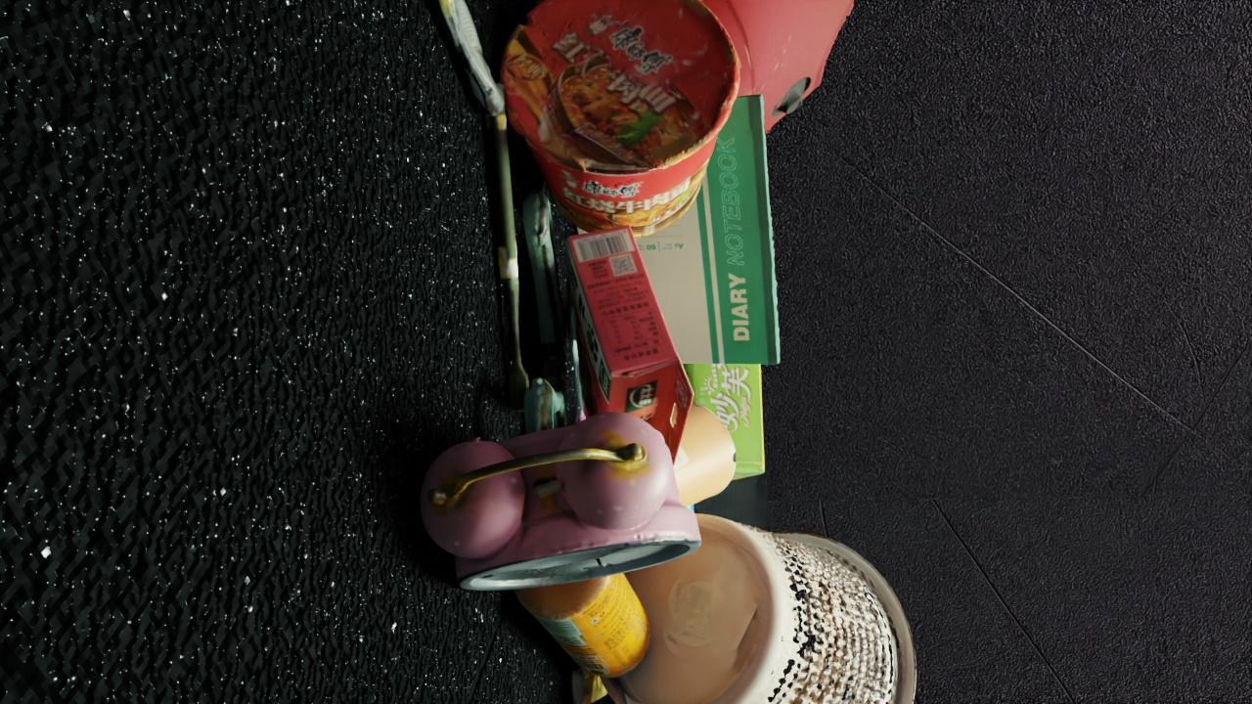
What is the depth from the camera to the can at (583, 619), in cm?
55.8
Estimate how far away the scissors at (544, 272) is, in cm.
54.3
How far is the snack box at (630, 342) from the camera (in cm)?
57.7
